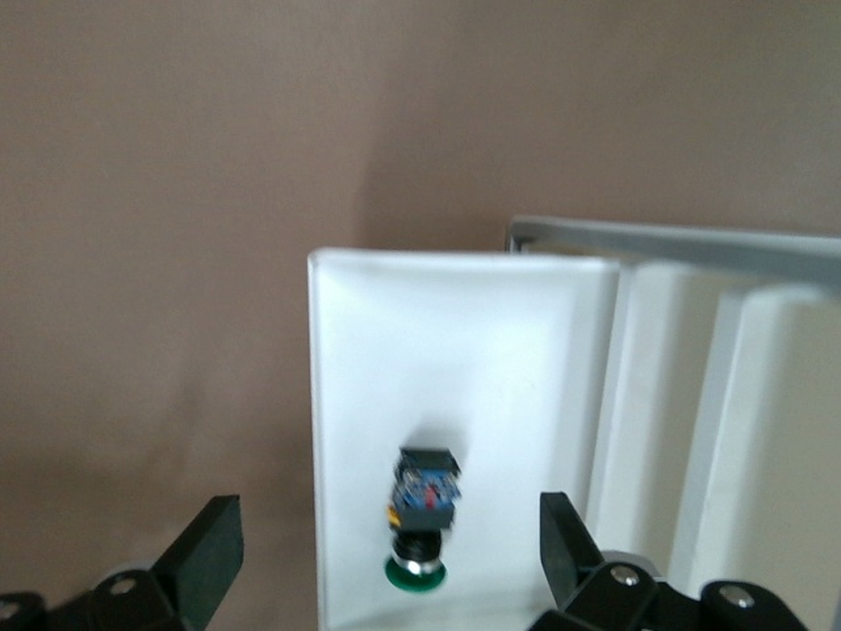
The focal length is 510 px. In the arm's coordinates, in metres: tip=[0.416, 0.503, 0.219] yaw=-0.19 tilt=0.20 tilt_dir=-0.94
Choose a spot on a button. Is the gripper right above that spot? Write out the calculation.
Button: pixel (423, 505)
Where the gripper would land: (366, 363)
Gap right in the picture ~ 0.027 m
Gap up in the picture ~ -0.077 m
Picture right, in the arm's axes = (cos(yaw), sin(yaw)) = (cos(-0.19), sin(-0.19)) = (0.982, -0.189)
Picture up, in the arm's axes = (-sin(yaw), cos(yaw)) = (0.189, 0.982)
Move = gap right * picture right + gap up * picture up = 0.027 * (0.982, -0.189) + (-0.077) * (0.189, 0.982) = (0.012, -0.081) m
New position = tip + move = (0.416, 0.503) + (0.012, -0.081) = (0.428, 0.422) m
Length of the move = sqrt(0.012**2 + (-0.081)**2) = 0.082 m
Lined up (within 0.02 m)? 0.082 >= 0.02, so no
